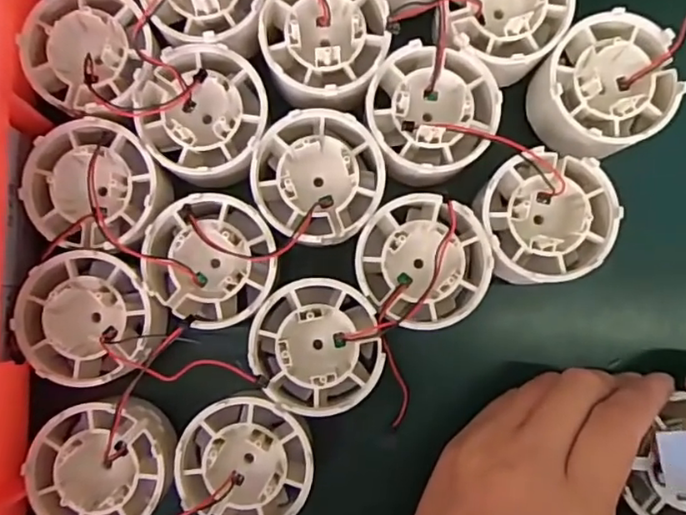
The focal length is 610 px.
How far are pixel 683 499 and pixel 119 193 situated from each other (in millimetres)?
241

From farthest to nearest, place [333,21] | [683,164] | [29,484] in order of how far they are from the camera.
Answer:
[683,164]
[333,21]
[29,484]

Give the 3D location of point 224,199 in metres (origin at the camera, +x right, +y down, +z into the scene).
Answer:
(-0.047, -0.023, 0.238)

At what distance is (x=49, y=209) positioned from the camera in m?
0.24

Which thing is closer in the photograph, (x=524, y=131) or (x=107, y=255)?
(x=107, y=255)

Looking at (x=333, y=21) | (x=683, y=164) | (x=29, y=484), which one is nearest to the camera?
(x=29, y=484)

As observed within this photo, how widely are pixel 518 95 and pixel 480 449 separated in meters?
0.15

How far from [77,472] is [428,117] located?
0.20 metres

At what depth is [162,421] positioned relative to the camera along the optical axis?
0.25 metres

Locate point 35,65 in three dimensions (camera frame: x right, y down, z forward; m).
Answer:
(-0.121, -0.076, 0.237)

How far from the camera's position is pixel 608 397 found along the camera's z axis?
22.2 cm

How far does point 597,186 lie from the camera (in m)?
0.24

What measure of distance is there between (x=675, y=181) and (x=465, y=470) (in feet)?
0.61

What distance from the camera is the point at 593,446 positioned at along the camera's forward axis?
0.690 ft

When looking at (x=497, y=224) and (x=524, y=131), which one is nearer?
(x=497, y=224)

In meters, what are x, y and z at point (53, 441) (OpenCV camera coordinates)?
(-0.112, 0.071, 0.230)

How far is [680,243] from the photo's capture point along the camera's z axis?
0.31 m

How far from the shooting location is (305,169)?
247 millimetres

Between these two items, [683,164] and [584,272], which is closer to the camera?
[584,272]

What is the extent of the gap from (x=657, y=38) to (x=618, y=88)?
0.02 metres

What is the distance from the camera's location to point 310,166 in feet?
0.81

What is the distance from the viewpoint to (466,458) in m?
0.23
